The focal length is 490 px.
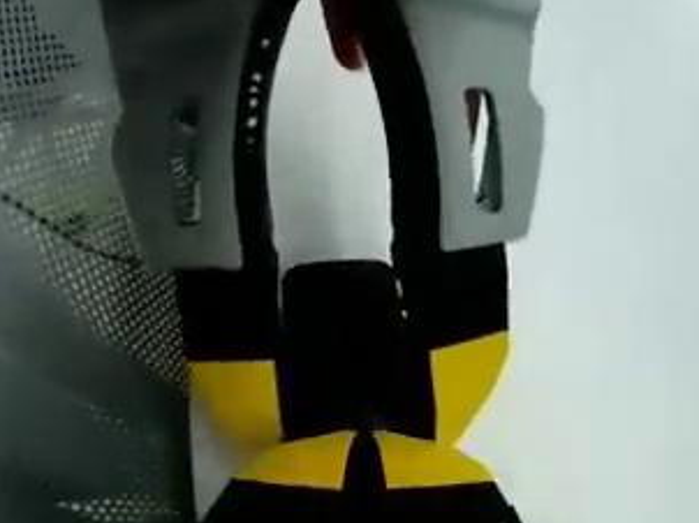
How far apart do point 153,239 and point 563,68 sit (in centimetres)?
23.2

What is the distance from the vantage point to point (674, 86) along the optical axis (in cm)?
22.8

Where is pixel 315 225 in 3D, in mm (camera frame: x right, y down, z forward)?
(-13, -14, 186)

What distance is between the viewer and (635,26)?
0.257m

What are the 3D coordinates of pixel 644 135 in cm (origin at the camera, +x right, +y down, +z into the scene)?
(15.0, -6.1, 20.8)

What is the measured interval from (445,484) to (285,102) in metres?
0.185

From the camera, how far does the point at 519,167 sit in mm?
95

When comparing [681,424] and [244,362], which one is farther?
[681,424]

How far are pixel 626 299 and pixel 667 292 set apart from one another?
2.2 cm

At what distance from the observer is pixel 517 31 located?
8.3 centimetres

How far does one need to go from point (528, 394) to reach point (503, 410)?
0.035 feet

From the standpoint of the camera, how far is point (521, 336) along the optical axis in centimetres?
16.3

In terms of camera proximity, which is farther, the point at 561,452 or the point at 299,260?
the point at 299,260

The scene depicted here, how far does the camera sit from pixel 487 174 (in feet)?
0.331

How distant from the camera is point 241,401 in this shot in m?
0.107

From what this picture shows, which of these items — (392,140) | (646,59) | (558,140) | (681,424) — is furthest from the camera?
(646,59)

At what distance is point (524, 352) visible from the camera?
160 mm

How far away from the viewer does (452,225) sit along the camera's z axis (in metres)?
0.097

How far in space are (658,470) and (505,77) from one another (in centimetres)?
14.4

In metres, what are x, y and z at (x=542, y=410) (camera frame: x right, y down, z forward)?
(0.064, 0.051, 0.149)

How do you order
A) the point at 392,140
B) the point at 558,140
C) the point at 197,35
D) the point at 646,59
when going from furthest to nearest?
1. the point at 646,59
2. the point at 558,140
3. the point at 392,140
4. the point at 197,35

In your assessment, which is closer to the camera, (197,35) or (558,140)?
(197,35)

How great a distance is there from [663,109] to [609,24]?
0.082 meters
